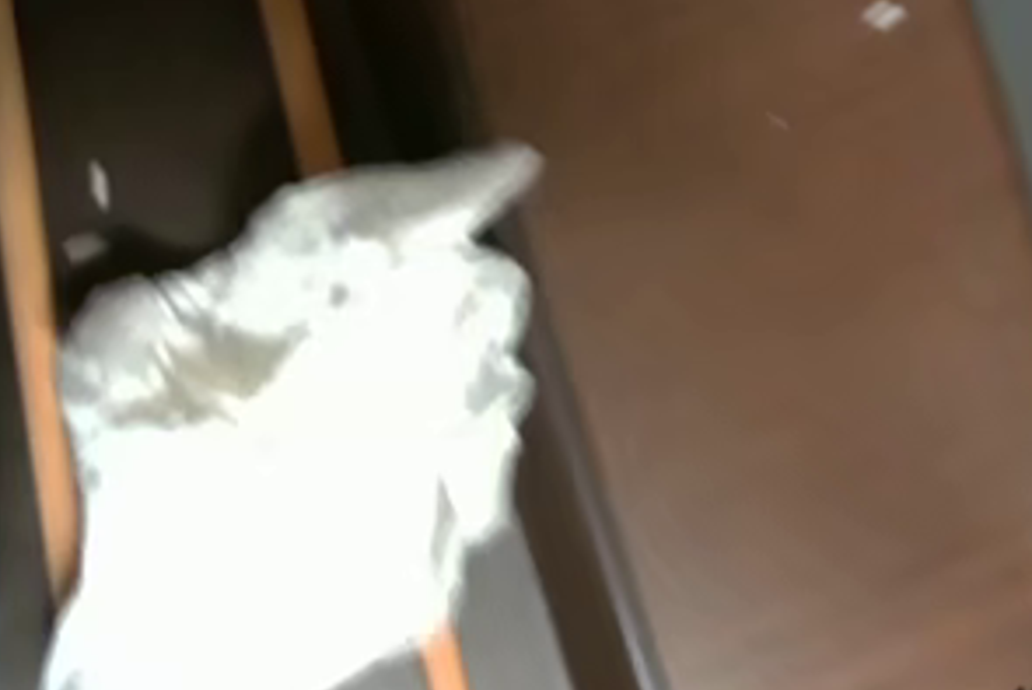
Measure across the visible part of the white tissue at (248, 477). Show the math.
True span: about 7.0 cm
Edge pixels: (79, 468), (509, 492)
Apparent span = sqrt((509 - 79)^2 + (492 - 468)^2) = 431 px
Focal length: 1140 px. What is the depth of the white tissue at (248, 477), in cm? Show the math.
Depth = focal length * true span / apparent span = 1140 * 7.0 / 431 = 18.5 cm
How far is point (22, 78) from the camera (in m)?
0.194
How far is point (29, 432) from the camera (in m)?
0.196
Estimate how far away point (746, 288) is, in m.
0.223
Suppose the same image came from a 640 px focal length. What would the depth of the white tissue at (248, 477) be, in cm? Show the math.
Depth = focal length * true span / apparent span = 640 * 7.0 / 431 = 10.4 cm
